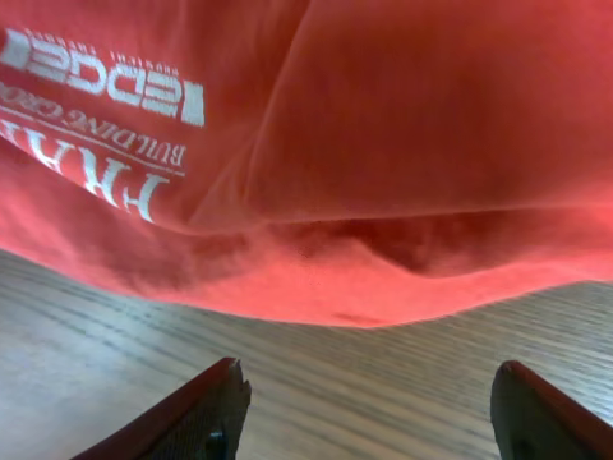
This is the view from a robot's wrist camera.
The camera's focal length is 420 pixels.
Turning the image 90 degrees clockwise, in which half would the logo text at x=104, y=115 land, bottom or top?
top
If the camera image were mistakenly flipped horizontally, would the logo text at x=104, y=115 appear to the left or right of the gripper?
right
